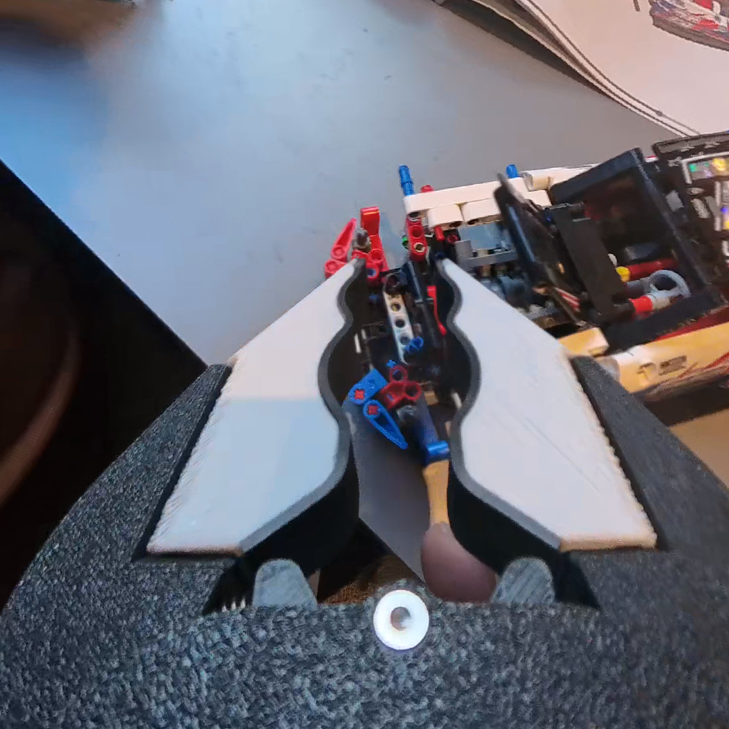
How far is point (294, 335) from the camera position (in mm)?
105

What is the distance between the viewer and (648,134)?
0.27 m

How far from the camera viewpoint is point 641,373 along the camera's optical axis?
171mm

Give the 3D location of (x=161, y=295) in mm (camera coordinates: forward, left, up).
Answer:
(226, 92, 34)

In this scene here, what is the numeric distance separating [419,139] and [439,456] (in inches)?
7.18

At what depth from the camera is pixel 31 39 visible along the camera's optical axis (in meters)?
0.27

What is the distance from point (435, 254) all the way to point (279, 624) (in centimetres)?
16.5

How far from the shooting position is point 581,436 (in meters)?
0.08

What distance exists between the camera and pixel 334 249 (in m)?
0.22

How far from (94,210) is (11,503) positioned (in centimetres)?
15.2

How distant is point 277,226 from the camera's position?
0.24 meters

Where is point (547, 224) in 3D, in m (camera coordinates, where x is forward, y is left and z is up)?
(0.184, -0.076, 0.058)

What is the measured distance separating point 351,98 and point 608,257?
0.588 ft

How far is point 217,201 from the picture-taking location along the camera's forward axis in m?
0.24

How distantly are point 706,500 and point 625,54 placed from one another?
333mm

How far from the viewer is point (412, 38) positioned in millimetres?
285

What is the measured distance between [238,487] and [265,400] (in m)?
0.02

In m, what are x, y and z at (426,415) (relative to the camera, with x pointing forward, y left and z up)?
(0.180, -0.024, -0.018)
